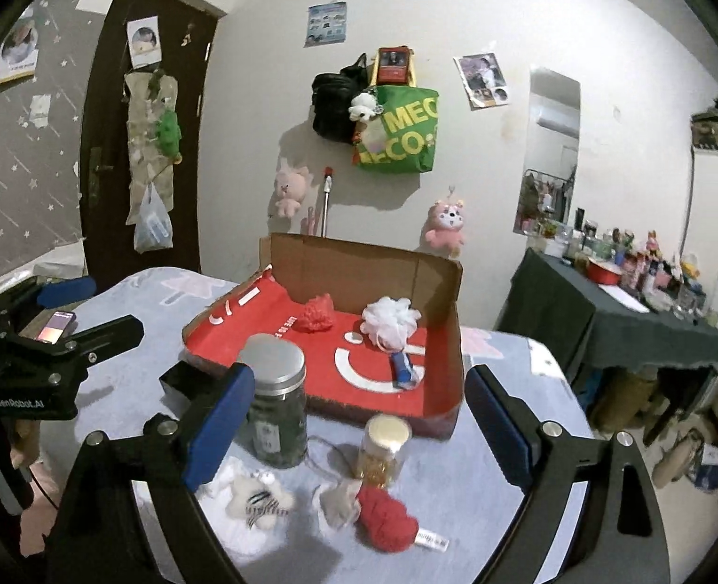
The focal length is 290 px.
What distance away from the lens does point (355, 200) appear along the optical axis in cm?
132.8

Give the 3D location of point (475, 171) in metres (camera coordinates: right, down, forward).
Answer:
(0.527, -0.543, 1.155)

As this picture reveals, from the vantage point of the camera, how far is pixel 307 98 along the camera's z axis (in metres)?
1.170

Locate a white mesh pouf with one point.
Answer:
(391, 320)

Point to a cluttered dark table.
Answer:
[619, 327]

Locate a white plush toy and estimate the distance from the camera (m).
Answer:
(259, 499), 0.200 m

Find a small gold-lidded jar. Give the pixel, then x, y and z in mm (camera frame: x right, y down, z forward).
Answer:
(384, 452), at (21, 129, 208)

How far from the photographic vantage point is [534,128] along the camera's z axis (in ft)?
3.278

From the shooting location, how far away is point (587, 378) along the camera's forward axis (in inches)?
34.87

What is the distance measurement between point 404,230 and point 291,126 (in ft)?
2.508

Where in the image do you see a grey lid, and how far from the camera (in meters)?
[275, 363], 0.217 meters

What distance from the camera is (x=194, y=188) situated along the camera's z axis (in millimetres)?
1438

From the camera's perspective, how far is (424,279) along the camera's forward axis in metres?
0.491

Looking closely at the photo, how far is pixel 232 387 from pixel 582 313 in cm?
92.4

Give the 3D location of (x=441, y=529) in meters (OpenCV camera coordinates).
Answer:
(0.075, 0.217, 0.190)

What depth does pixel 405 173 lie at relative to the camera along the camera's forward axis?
1149 millimetres

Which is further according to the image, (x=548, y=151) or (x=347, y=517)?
(x=548, y=151)

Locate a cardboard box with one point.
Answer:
(447, 317)

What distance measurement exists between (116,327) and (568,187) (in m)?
1.566

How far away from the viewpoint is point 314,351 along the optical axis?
0.429 metres

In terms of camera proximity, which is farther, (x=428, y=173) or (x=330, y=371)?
(x=428, y=173)

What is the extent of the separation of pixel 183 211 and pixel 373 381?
154.7 cm

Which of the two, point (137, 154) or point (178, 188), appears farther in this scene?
point (178, 188)
